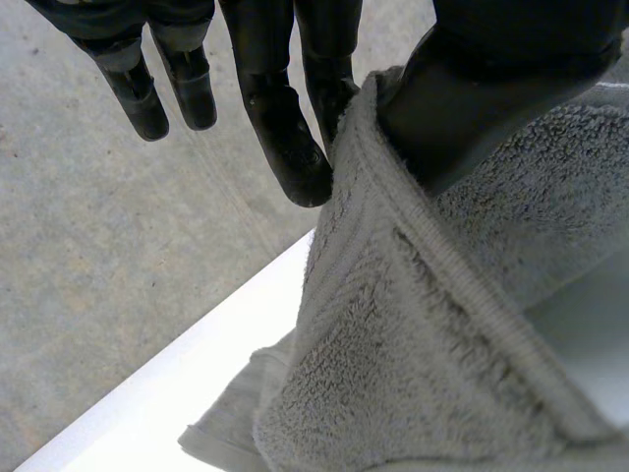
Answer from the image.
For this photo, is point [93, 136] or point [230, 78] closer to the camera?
That's point [93, 136].
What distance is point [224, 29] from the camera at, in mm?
It's 707 mm away.
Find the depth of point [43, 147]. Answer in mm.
I'd estimate 578 mm.
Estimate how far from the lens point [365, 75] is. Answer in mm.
It's 864 mm away.
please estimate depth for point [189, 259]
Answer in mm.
I'd say 685 mm.
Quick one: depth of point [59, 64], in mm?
Estimated at 585 mm.
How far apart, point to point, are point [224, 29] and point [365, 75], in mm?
It's about 321 mm.
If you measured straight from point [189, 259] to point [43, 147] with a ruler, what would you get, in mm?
Just about 277 mm.
